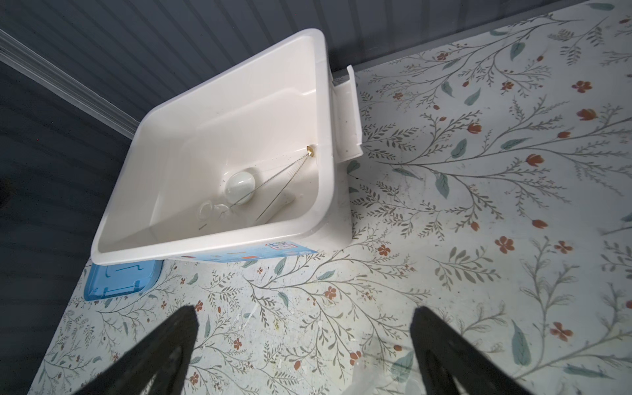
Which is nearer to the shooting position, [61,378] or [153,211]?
[153,211]

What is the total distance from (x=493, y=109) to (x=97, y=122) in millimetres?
990

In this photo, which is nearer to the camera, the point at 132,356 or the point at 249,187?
the point at 132,356

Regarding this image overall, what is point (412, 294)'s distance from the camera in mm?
263

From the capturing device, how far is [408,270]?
0.27m

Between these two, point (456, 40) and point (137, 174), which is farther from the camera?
point (456, 40)

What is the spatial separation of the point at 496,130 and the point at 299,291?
0.34 metres

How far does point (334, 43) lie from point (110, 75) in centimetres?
59.7

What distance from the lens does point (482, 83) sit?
32.4 centimetres

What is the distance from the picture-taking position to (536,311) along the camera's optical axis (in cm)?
21.5

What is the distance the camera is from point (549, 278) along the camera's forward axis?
22.0 cm

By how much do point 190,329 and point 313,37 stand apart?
0.898 feet

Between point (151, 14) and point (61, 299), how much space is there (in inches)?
27.77

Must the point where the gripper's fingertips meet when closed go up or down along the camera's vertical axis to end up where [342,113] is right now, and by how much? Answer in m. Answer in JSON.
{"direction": "up", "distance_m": 0.124}

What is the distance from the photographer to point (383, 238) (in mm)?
301

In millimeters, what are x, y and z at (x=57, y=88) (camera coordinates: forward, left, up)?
(603, 675, 267)

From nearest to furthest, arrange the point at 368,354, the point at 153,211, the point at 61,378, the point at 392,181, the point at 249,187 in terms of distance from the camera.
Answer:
the point at 368,354 < the point at 392,181 < the point at 153,211 < the point at 249,187 < the point at 61,378

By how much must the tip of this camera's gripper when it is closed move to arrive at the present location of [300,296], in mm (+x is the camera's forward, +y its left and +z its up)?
(225, 5, -91)

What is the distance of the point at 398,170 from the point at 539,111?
0.583 feet

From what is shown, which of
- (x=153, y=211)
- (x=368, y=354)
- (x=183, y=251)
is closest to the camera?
(x=183, y=251)

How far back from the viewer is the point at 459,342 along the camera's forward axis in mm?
73

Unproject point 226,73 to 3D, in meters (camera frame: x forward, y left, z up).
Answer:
(0.302, 0.105, 0.151)

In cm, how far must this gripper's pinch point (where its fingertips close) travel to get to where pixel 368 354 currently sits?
22.2

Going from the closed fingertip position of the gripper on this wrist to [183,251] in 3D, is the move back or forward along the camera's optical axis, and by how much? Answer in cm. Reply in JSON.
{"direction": "forward", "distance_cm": 11.3}

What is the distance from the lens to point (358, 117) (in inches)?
7.74

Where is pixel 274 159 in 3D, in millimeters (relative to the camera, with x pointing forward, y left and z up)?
(441, 60, 62)

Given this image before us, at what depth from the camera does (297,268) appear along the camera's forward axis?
1.109 feet
